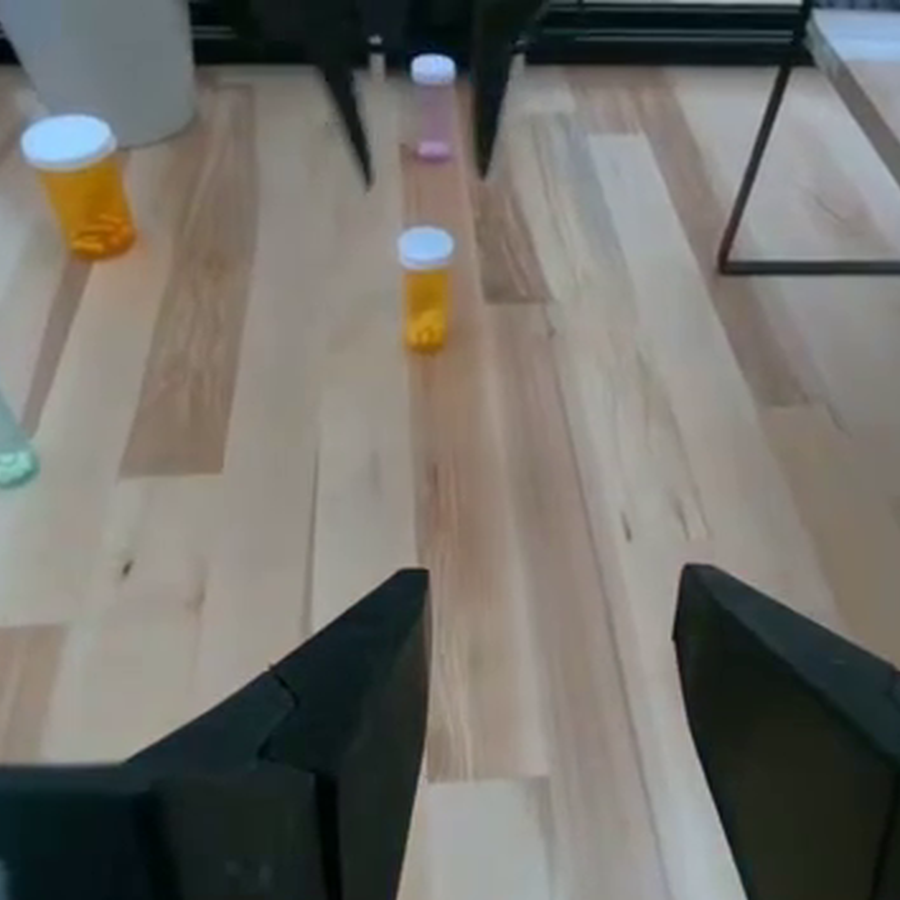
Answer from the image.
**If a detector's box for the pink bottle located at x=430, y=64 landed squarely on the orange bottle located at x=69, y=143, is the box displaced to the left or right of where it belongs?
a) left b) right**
a

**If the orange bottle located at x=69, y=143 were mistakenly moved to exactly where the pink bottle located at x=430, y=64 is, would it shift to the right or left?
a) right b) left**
a

